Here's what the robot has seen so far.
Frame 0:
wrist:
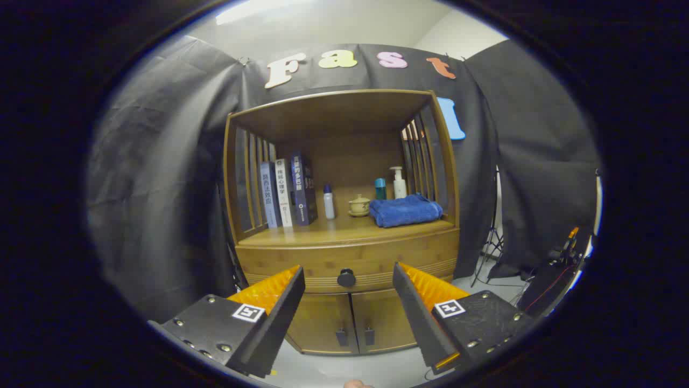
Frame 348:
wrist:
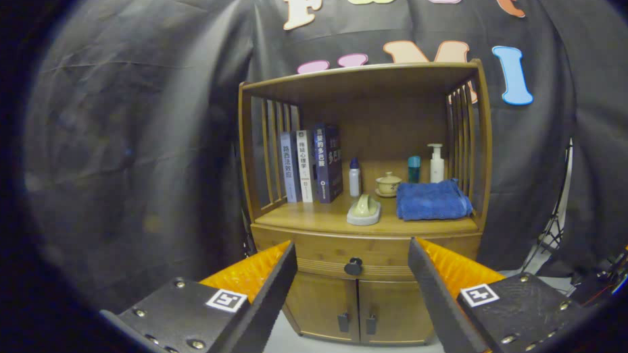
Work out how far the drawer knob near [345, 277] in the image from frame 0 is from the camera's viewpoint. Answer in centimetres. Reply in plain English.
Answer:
Looks like 31.7 centimetres.
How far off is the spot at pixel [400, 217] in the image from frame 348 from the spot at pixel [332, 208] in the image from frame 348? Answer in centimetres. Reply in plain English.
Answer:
Around 20.1 centimetres, point to point.
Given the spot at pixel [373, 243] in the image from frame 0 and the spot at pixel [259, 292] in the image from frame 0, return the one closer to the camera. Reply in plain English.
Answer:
Going with the spot at pixel [259, 292] in the image from frame 0.
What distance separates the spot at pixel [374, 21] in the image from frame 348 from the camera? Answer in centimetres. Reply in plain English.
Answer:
Looks like 69.8 centimetres.
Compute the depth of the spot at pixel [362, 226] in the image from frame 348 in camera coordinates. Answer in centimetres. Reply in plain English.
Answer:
Roughly 47.6 centimetres from the viewpoint.
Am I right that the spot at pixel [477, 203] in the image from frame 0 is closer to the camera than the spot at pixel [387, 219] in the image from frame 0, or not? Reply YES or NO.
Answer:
NO
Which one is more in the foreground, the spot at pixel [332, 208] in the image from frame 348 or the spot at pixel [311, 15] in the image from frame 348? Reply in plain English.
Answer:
The spot at pixel [332, 208] in the image from frame 348, by the look of it.
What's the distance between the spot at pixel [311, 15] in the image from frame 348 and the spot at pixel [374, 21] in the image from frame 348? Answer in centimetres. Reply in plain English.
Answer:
31.8 centimetres or so.
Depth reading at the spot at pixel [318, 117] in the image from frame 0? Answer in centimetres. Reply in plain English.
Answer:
It's about 48.0 centimetres away.
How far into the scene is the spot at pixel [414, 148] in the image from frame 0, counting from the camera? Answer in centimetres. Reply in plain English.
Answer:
I'd estimate 56.6 centimetres.
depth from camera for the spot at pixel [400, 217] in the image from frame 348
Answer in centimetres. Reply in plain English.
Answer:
It's roughly 48.3 centimetres from the lens.
